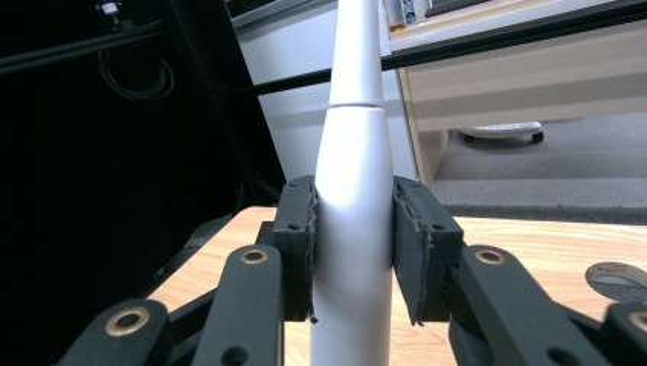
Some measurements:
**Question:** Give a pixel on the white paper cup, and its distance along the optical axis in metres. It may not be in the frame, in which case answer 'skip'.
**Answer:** skip

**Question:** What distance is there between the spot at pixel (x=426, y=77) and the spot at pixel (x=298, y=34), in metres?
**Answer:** Estimated: 0.53 m.

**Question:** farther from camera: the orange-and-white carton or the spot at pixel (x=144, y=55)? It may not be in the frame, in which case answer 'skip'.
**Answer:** skip

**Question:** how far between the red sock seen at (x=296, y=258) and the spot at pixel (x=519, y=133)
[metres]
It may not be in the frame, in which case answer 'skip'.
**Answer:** skip

